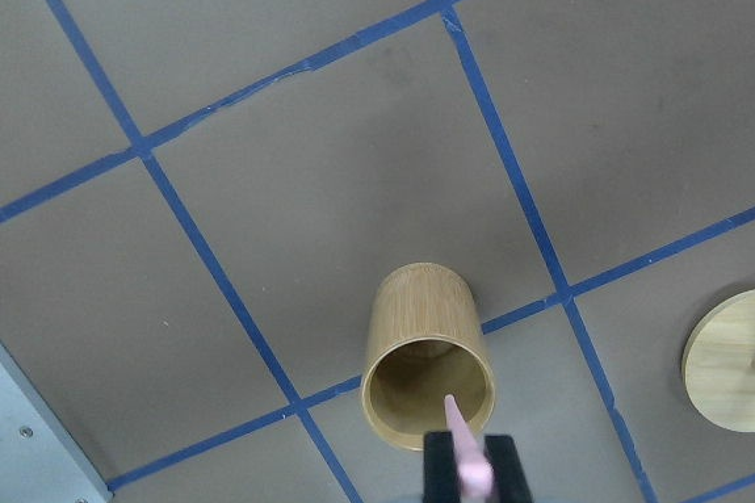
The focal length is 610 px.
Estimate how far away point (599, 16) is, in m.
0.415
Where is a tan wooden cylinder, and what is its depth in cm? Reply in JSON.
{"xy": [427, 353], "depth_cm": 45.9}
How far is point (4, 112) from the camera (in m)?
0.430
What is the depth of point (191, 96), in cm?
42.9
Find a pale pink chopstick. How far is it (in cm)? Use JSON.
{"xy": [474, 468], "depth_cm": 14.5}
